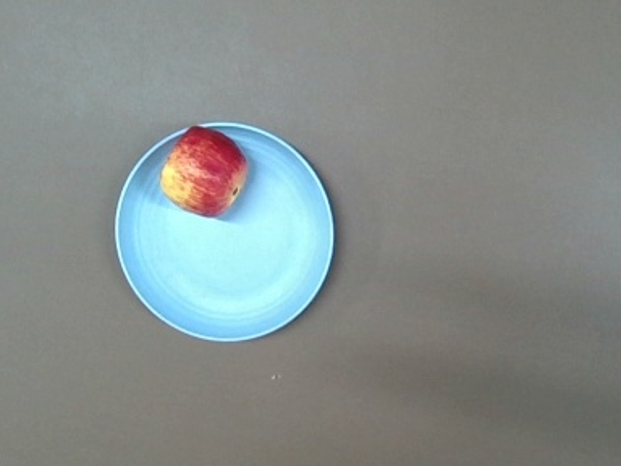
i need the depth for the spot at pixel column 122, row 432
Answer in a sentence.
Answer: The spot at pixel column 122, row 432 appears at a camera distance of 630 mm.
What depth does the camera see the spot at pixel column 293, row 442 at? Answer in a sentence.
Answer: In camera coordinates, the spot at pixel column 293, row 442 has a depth of 618 mm.
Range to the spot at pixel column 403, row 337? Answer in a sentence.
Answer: From where the picture was taken, the spot at pixel column 403, row 337 is about 602 mm away.
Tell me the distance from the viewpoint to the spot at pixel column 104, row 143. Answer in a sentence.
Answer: The scene depth at the spot at pixel column 104, row 143 is 608 mm.
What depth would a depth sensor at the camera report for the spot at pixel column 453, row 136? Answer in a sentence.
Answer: Along the camera's viewing axis, the spot at pixel column 453, row 136 is 584 mm out.
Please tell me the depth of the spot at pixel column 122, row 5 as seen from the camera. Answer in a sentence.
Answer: From the look of it, the spot at pixel column 122, row 5 is 597 mm from the camera.
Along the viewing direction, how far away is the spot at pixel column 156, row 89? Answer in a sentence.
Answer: The spot at pixel column 156, row 89 sits 600 mm from the camera.
